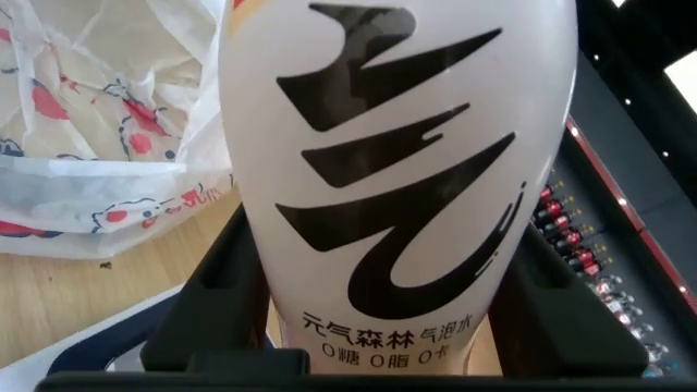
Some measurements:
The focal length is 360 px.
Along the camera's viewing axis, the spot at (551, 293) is 3.0 inches out.
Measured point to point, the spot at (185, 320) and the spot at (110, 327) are 3.6 inches apart.
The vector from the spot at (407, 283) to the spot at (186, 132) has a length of 11.4 inches.
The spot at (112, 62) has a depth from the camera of 12.4 inches.
